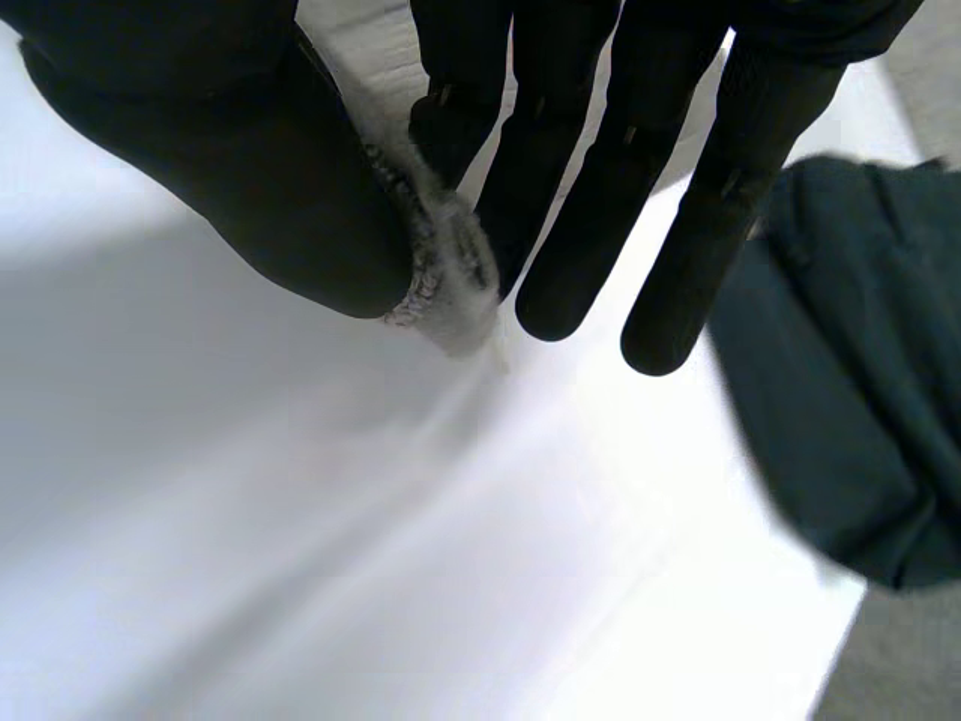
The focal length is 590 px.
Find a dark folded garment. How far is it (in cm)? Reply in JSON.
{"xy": [858, 422], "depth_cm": 29.4}
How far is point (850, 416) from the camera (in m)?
0.294
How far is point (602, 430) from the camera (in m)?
0.256
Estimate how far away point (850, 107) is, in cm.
49.1
